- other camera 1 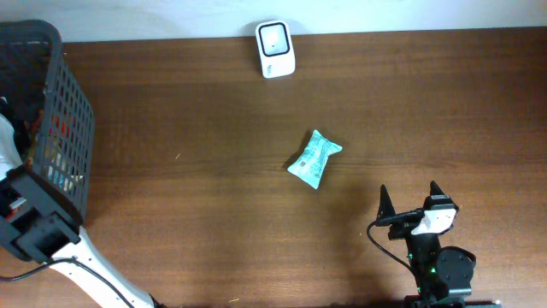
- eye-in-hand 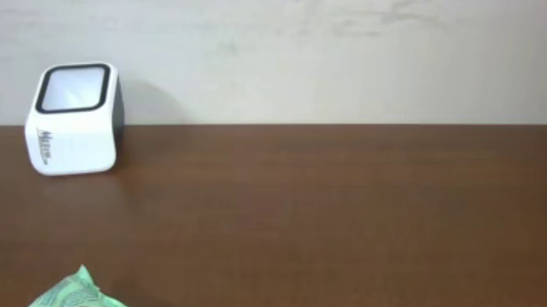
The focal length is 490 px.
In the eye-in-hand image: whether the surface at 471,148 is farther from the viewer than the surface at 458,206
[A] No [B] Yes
[B]

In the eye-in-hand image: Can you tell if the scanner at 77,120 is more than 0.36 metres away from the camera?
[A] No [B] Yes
[B]

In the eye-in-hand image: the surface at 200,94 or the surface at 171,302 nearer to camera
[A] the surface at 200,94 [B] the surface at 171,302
[B]

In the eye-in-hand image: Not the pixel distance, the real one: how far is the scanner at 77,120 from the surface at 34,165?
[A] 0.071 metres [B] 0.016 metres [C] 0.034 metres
[A]

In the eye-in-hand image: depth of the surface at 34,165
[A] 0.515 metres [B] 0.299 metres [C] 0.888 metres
[A]

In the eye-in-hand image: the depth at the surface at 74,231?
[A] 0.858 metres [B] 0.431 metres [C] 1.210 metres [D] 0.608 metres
[B]

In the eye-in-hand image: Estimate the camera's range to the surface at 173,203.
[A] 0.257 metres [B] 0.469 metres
[B]

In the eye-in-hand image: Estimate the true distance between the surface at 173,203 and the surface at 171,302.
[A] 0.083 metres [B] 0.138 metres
[B]

